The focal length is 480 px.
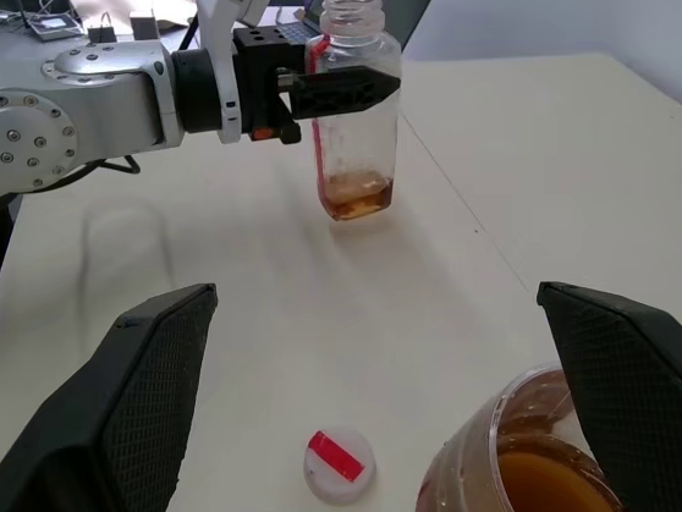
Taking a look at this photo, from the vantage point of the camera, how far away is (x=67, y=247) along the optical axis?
0.381m

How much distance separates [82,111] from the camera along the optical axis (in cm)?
26.5

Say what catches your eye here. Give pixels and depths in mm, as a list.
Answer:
- bottle [356, 149]: 368 mm
- little amber drink [358, 196]: 407 mm

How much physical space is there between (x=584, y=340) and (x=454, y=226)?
1.167ft

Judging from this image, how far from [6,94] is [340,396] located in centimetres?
25.1

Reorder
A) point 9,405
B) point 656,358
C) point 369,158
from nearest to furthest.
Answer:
1. point 656,358
2. point 9,405
3. point 369,158

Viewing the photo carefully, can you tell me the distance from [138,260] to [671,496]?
372mm

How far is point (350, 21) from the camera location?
11.86 inches

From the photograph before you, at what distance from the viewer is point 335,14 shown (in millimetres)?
303

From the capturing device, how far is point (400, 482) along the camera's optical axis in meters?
0.272

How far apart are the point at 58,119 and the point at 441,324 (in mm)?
279

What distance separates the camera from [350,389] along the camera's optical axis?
31.2 centimetres

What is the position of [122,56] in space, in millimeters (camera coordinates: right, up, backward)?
(-129, 118, -280)

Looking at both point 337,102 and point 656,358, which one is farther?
point 337,102

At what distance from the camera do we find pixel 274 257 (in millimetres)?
392

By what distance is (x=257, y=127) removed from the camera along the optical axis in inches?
12.90

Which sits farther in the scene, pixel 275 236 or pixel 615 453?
pixel 275 236

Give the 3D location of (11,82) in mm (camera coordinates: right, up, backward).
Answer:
(-174, 92, -248)
